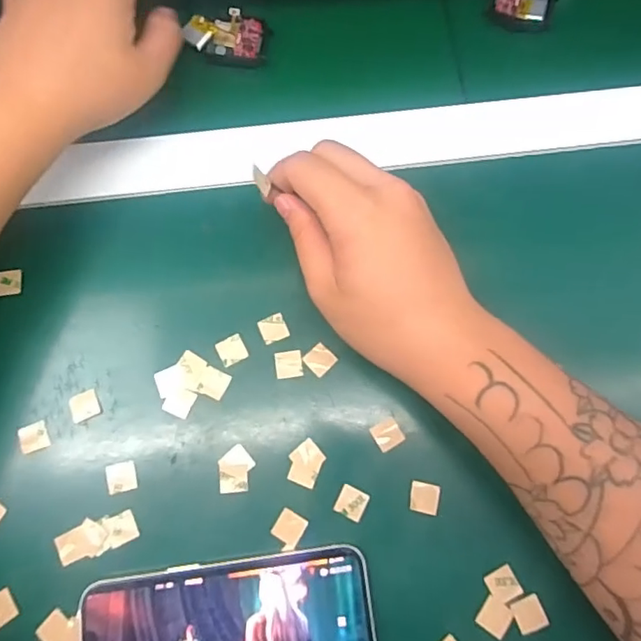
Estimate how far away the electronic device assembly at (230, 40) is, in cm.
36.9
